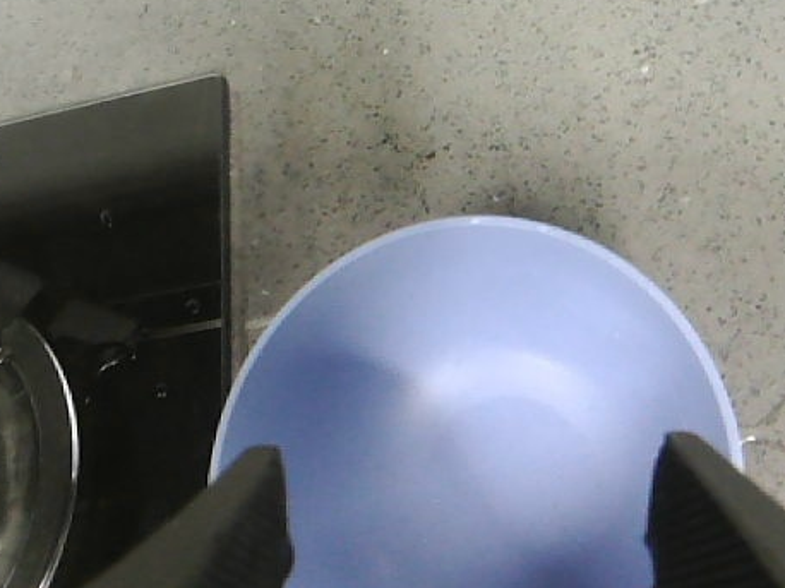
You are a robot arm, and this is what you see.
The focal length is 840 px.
Robot, how far are your fingertips from the light blue bowl near x=468, y=395 in centimetres?
About 18.6 cm straight-line.
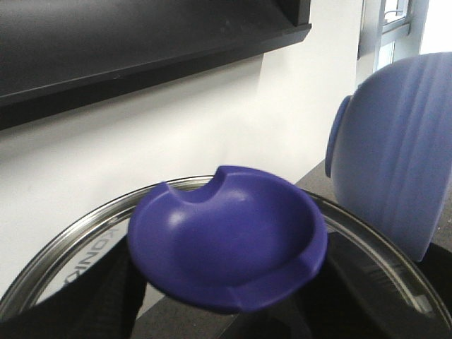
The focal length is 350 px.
Robot, how far are your fingertips from the lighter blue bowl near x=395, y=155 in centimetres?
About 14.4 cm straight-line.
